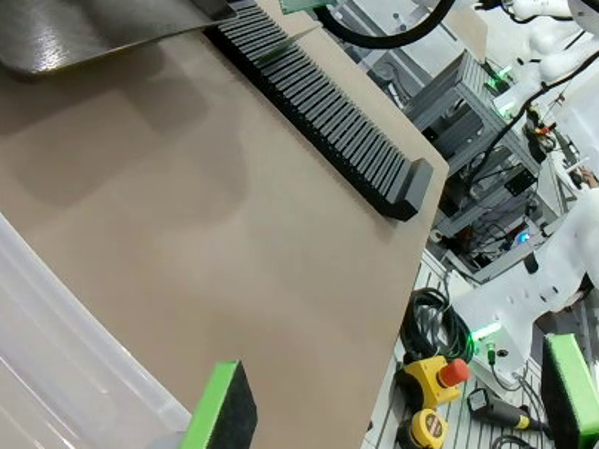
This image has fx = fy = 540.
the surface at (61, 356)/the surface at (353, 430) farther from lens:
The surface at (353, 430)
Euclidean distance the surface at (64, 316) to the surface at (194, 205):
28.0 centimetres
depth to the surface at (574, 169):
271.0 centimetres
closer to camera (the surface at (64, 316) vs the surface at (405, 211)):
The surface at (64, 316)
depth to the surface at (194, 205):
56.2 centimetres
